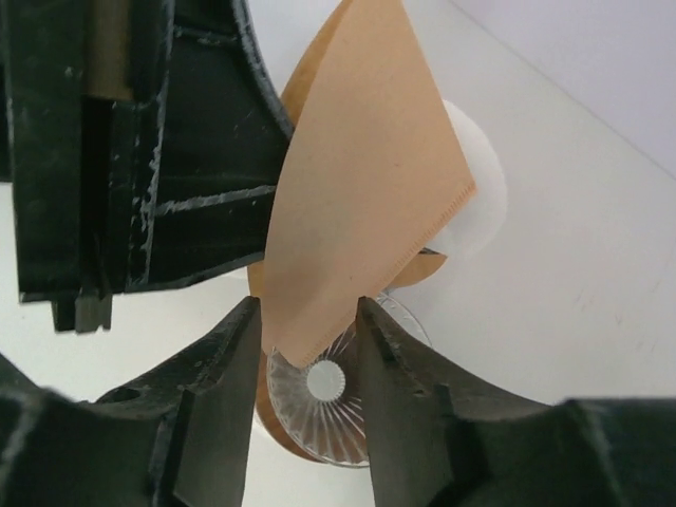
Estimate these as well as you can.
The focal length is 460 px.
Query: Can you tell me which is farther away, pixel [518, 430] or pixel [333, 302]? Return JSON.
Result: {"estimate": "pixel [333, 302]"}
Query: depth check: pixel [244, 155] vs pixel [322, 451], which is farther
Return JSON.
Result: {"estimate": "pixel [322, 451]"}
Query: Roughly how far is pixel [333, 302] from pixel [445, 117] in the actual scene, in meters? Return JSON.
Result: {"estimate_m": 0.077}
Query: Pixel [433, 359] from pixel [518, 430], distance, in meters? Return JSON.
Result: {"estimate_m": 0.052}
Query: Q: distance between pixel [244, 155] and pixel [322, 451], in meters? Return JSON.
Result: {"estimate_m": 0.194}
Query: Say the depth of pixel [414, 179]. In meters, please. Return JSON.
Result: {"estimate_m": 0.162}
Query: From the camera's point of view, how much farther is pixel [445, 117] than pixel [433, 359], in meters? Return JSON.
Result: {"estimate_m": 0.063}
